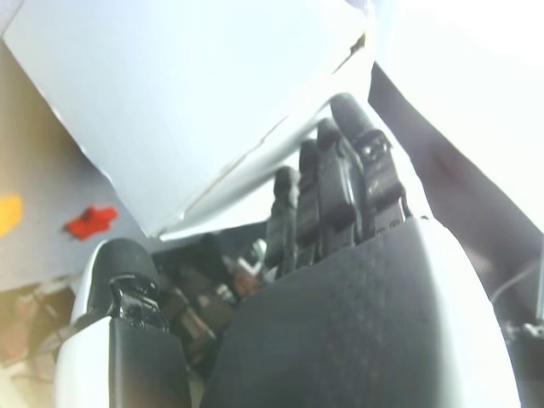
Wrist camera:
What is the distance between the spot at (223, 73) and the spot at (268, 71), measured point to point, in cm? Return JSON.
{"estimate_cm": 2.1}
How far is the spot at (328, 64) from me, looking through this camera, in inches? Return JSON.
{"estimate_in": 4.6}
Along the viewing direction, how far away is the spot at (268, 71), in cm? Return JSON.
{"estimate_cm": 12.2}
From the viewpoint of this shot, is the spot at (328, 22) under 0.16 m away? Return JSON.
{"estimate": true}
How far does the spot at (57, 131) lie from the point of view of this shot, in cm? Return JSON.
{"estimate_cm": 24.3}
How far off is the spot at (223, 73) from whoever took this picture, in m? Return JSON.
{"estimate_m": 0.126}
